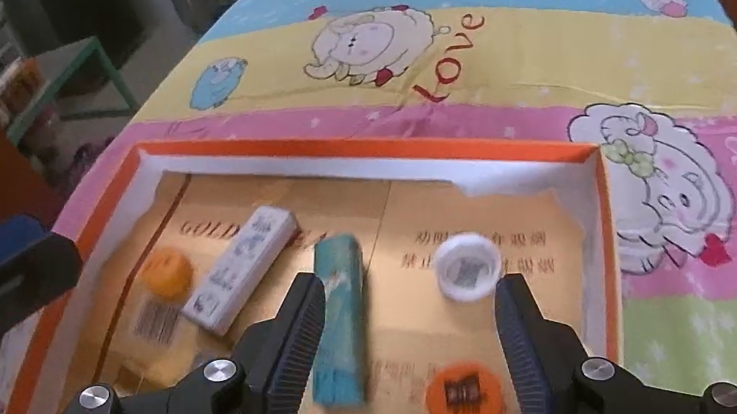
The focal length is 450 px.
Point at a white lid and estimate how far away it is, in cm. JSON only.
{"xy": [467, 262], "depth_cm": 19.8}
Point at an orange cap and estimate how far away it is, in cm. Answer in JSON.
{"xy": [463, 395], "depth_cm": 15.3}
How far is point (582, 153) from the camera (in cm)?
20.5
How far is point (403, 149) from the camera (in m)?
0.23
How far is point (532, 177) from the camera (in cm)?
21.9
